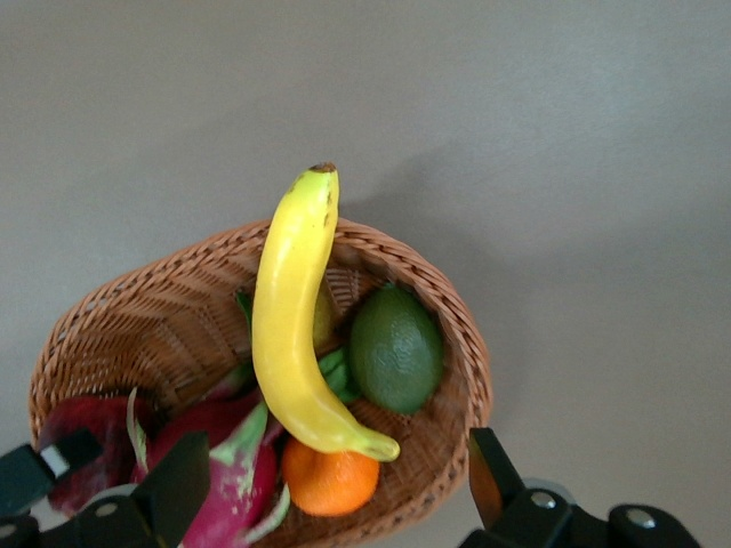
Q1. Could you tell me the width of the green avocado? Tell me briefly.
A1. Just about 7.3 centimeters.

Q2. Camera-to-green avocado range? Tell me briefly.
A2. Maybe 28.4 centimeters.

